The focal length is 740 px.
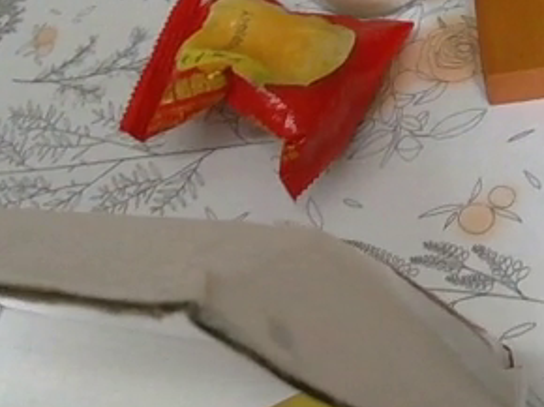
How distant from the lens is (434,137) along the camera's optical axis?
252 mm

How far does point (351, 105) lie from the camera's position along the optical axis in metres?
0.248

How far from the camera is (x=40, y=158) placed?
31.4 cm

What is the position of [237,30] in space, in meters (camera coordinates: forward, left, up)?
(0.261, 0.012, 0.062)

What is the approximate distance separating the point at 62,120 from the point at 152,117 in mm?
72

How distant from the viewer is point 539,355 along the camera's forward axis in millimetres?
210

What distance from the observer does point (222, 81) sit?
245 mm

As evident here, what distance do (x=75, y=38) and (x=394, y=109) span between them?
0.159 meters

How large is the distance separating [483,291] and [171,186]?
0.124 metres

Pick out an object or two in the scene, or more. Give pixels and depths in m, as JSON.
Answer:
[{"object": "red snack packet", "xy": [263, 66], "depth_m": 0.242}]

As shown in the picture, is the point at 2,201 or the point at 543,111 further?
the point at 2,201

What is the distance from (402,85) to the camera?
0.265 metres

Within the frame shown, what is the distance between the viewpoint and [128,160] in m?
0.297

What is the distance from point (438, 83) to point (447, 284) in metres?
0.076

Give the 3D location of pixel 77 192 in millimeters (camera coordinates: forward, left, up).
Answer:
(300, 76, 5)

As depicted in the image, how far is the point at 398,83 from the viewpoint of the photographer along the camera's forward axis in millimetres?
266
